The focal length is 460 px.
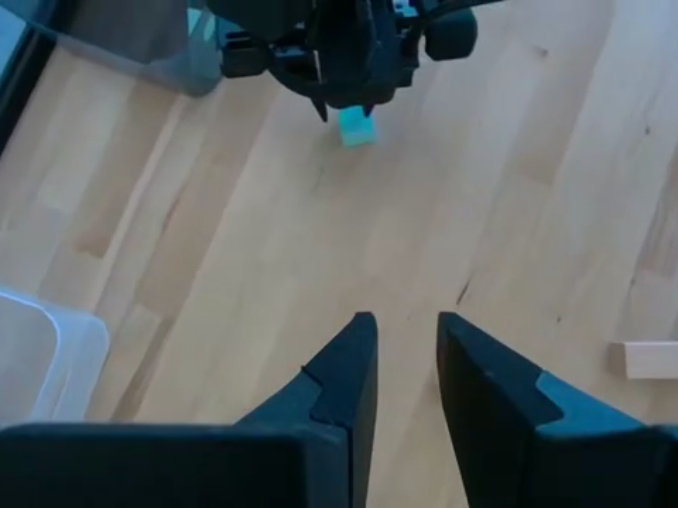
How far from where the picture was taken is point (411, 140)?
0.44m

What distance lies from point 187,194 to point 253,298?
0.12 metres

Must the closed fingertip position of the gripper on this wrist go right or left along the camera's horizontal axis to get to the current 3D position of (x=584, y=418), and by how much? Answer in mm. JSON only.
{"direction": "right", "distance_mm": 17}

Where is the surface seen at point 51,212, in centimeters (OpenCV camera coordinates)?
(-28.4, -4.1, 46.3)

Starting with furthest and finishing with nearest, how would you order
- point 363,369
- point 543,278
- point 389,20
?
point 543,278 > point 389,20 > point 363,369

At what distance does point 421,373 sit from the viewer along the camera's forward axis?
41.3 centimetres

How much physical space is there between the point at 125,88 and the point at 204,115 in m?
0.09

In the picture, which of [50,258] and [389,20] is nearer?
[389,20]

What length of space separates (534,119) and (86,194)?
446 millimetres

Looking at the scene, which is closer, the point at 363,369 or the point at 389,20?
the point at 363,369

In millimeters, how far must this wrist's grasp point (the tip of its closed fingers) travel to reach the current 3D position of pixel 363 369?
34

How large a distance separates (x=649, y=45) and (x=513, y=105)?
14.8 centimetres

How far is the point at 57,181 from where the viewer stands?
0.47 metres

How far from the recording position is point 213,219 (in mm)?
448

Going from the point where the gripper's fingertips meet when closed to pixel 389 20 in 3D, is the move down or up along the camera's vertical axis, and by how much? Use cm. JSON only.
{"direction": "up", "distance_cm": 16.6}

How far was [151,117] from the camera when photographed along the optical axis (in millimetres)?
468

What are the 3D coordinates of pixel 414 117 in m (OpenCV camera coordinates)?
(0.074, -0.133, 0.445)

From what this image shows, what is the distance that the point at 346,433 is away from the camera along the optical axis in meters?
0.06

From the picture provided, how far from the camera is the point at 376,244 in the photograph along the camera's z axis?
17.01 inches

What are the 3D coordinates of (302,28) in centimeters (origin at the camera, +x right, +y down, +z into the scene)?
(-2.4, -15.2, 31.1)

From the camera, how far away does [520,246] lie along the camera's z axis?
0.42 m

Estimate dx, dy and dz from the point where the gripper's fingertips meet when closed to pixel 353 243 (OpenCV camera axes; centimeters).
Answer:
(0.0, -3.0, 32.5)

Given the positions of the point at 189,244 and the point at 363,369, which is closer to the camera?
the point at 363,369

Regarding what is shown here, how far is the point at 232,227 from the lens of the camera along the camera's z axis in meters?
0.45

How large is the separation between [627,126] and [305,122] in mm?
312

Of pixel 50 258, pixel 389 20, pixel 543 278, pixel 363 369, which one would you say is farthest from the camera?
pixel 50 258

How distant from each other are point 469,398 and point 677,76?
1.681 ft
